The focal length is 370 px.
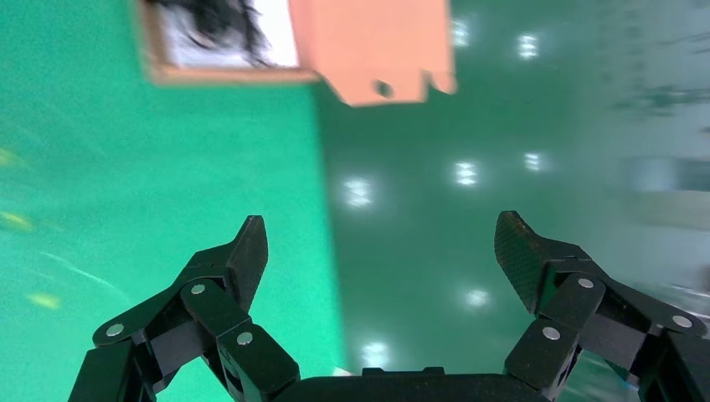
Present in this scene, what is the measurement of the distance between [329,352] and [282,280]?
0.138 meters

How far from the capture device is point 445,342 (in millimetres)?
678

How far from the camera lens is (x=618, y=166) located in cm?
74.2

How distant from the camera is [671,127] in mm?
762

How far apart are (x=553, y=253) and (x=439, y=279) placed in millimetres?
552

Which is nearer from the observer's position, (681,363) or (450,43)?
(681,363)

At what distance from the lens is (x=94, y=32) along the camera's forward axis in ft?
1.138

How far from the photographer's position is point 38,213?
1.073ft

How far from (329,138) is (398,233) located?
0.193 m

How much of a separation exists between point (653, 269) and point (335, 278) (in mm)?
713

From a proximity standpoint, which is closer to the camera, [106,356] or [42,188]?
[106,356]

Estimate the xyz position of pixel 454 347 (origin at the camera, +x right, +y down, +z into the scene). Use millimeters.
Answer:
(183, 269, 689)

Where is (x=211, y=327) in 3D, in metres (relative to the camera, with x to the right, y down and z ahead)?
(-0.034, 0.029, 0.085)

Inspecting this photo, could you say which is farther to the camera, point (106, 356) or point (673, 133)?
point (673, 133)

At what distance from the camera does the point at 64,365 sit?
341 millimetres

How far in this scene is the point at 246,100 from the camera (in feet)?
1.448

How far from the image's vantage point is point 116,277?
36.5 cm

